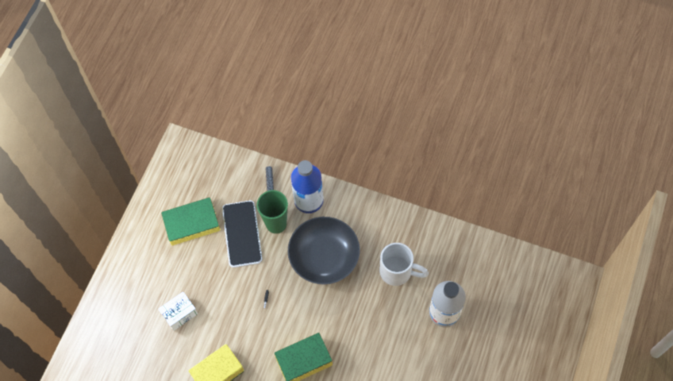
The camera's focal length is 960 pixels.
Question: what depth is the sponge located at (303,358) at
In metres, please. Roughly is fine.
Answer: 1.9

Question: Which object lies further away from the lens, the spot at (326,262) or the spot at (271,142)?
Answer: spot at (271,142)

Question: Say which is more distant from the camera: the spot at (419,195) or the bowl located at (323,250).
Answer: spot at (419,195)

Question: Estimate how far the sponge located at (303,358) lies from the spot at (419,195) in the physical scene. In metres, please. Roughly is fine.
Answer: 1.0

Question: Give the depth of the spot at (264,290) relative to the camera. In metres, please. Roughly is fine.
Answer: 2.0

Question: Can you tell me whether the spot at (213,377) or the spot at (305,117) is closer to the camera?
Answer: spot at (213,377)

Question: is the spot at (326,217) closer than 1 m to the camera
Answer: No.

